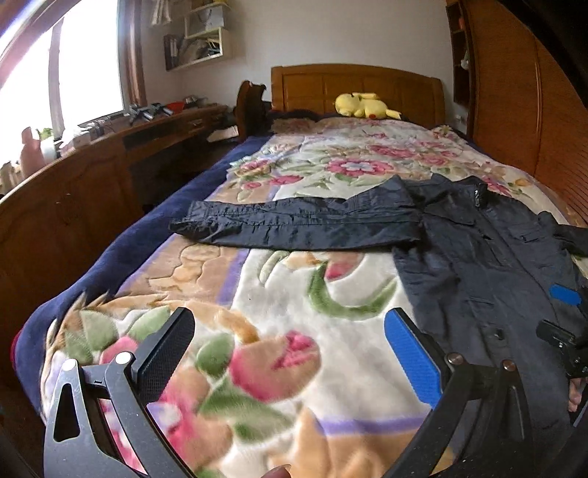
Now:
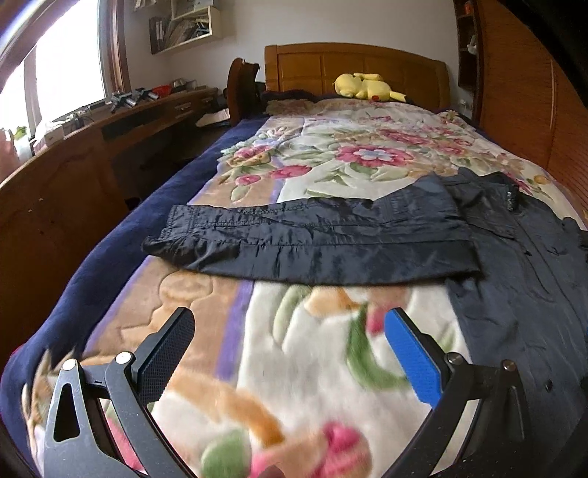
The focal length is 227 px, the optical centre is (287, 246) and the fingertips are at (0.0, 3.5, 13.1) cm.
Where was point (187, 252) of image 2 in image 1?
[204, 229]
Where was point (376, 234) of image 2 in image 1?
[341, 218]
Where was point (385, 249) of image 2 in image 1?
[345, 227]
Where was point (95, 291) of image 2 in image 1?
[128, 255]
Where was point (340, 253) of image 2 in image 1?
[311, 230]
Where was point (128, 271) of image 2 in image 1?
[155, 244]
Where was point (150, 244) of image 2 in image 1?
[175, 223]
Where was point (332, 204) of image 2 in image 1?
[312, 201]
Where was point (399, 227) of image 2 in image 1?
[360, 214]
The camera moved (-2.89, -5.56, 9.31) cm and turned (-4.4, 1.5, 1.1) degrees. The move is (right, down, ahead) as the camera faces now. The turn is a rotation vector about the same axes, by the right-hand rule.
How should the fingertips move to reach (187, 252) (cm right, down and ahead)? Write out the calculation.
Match in image 1: (204, 229)
Lens distortion: small
Without the rotation = (204, 229) rotated by (4.4, -1.5, -1.1) degrees = (196, 213)
Disparity in y = 213 - 252 = -39 px
Pixels from centre = 213 - 246 = -33 px
Depth = (focal length · move down - pixels from centre · move ahead) / disparity = (227 · (-5.56) - (-33) · 9.31) / (-39) = (-1262.12 - (-307.23)) / (-39) = -954.89 / (-39) = 24.5 cm
Right of the camera ≈ -11.5 cm
Down from the camera ≈ 0.6 cm
Offset = (right, down, depth) - fingertips = (-11.5, 0.6, 24.5) - (0.0, 3.5, 13.1) = (-11.5, -2.9, 11.4) cm
Between the fingers? no
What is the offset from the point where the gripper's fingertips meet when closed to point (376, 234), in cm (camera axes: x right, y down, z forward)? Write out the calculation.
Match in image 1: (341, 218)
Lens distortion: too large to triangulate
Depth by eye ≈ 24.4 cm
Right of the camera ≈ 10.1 cm
Down from the camera ≈ -1.4 cm
Offset = (right, down, depth) - fingertips = (10.1, -1.4, 24.4) - (0.0, 3.5, 13.1) = (10.1, -4.9, 11.3) cm
Between the fingers? no
